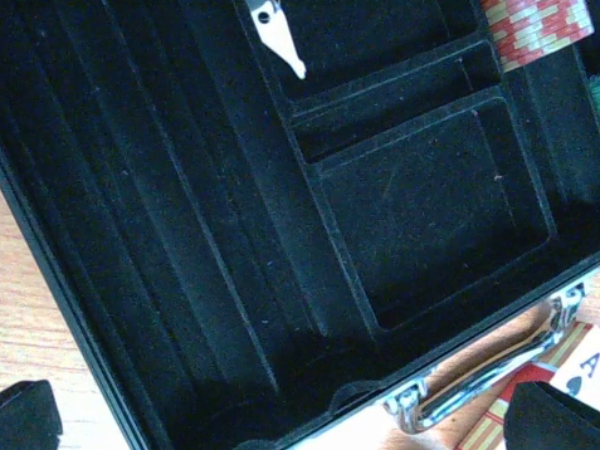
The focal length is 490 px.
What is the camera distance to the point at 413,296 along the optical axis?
218mm

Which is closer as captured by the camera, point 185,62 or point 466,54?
point 185,62

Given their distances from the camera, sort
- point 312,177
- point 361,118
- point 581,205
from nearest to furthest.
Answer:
1. point 312,177
2. point 361,118
3. point 581,205

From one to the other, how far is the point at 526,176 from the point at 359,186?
7.6cm

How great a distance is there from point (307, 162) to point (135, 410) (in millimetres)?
108

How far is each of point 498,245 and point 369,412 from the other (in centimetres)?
9.8

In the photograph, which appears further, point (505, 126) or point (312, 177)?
point (505, 126)

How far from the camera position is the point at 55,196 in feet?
0.55

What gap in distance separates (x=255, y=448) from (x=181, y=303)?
0.06 meters

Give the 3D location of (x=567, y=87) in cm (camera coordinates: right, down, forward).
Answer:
(12.5, -6.4, 23.4)

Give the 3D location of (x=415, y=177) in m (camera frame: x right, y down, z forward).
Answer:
(0.051, -0.021, 0.221)

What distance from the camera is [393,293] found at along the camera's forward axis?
0.22 meters

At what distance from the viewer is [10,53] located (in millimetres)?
166

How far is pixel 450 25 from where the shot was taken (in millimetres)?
223

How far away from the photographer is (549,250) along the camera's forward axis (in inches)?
8.78

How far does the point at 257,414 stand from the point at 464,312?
9.2cm

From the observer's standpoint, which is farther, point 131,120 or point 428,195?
point 428,195

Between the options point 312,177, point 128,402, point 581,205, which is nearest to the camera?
point 128,402

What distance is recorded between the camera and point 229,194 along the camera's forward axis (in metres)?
0.19

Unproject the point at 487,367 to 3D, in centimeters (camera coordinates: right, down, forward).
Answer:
(8.8, 6.7, 23.4)

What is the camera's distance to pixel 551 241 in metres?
0.22

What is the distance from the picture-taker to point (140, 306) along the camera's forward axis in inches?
7.04

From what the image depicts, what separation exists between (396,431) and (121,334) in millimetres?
133
